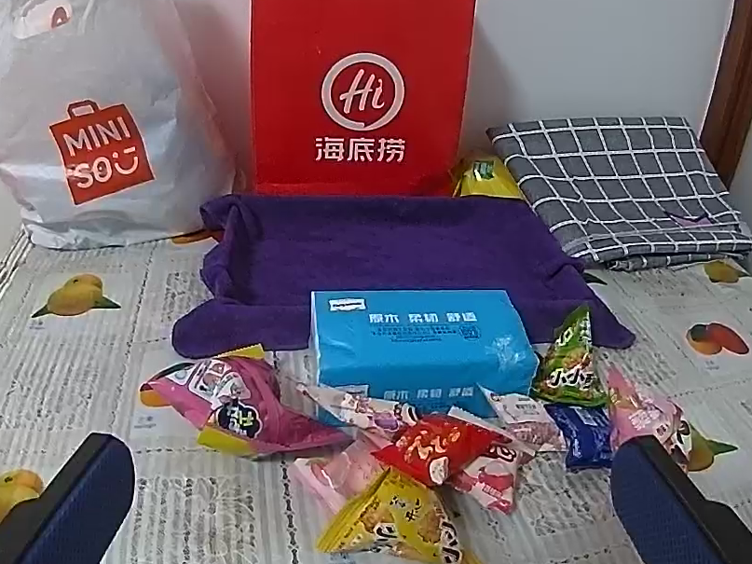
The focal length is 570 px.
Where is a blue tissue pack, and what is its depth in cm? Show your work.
Location: (417, 346)
Edges: (313, 354), (536, 354)
Apparent span = 536 - 313 = 223 px
True span: about 15.4 cm
Depth = focal length * true span / apparent span = 570 * 15.4 / 223 = 39.4 cm
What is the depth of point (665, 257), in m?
0.611
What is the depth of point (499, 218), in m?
0.631
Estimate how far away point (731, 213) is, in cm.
68.7
